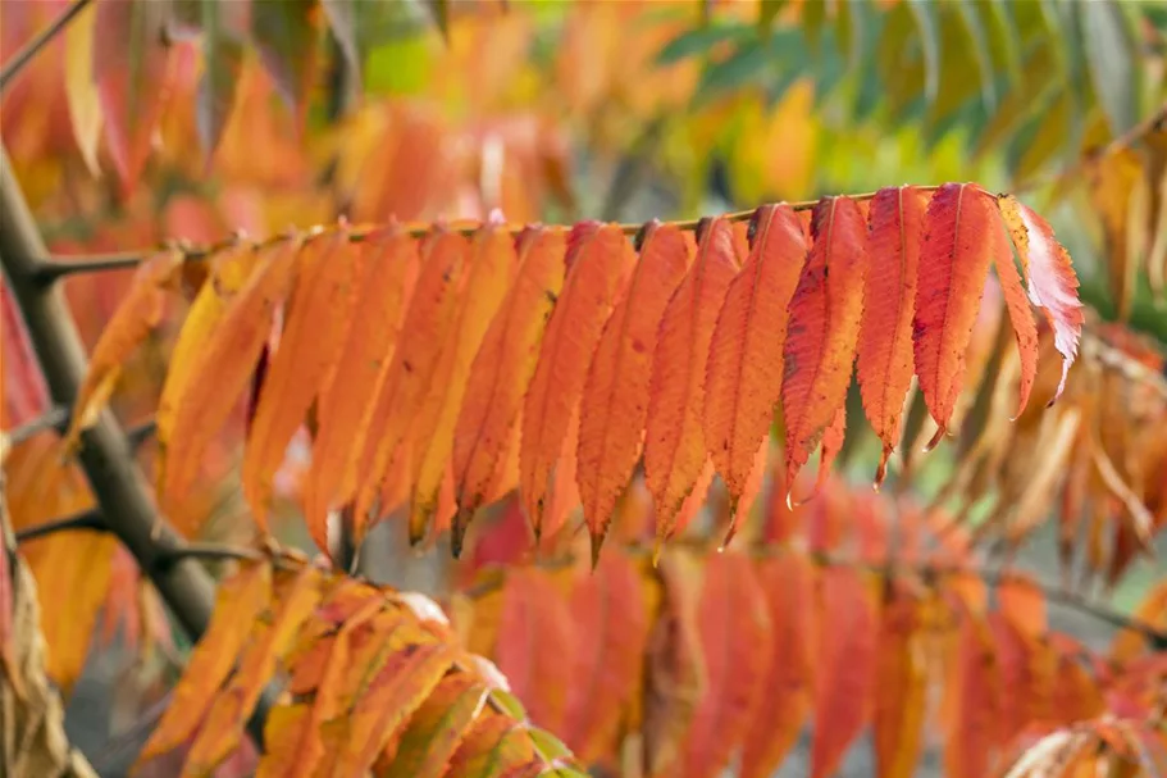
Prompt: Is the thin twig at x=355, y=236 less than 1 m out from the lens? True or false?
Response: True.

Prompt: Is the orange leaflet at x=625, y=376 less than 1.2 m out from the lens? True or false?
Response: True.

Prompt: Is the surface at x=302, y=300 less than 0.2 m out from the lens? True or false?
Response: False.

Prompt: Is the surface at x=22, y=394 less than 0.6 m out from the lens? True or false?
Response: False.

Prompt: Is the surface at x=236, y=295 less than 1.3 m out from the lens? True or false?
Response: True.

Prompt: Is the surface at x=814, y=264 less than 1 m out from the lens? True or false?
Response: True.

